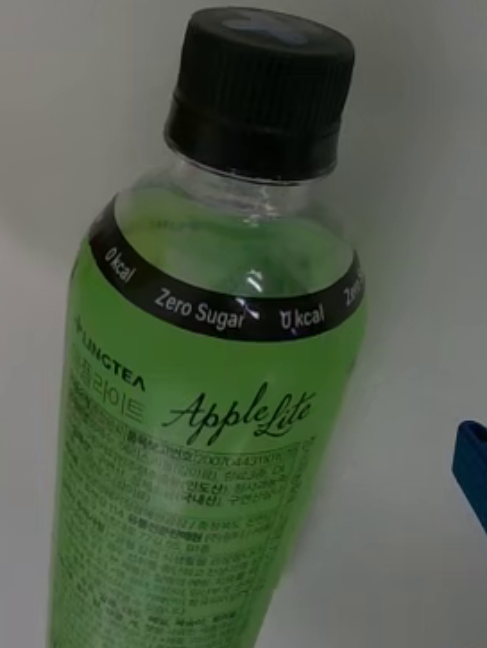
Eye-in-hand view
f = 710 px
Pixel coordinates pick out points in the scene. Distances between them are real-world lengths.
Q: Could you work out the distance between the spot at (464, 630) and the spot at (179, 208)?
A: 6.7 inches
Q: Could you estimate how far the spot at (464, 630) is from the camera?
A: 8.9 inches
Q: Find the real distance, not the image one, between the spot at (145, 530) and the spot at (120, 142).
A: 3.7 inches
Q: What is the depth value of the spot at (145, 530)?
A: 5.9 inches
Q: What is the true 3D distance from the spot at (455, 416) to the spot at (167, 613)?
A: 3.3 inches
Q: Looking at this photo, is the spot at (455, 416) or the spot at (179, 208) farther from where the picture was taken?
A: The spot at (455, 416)
Q: Tell me how far into the scene the spot at (120, 142) sits, measured from the camera.
A: 6.9 inches
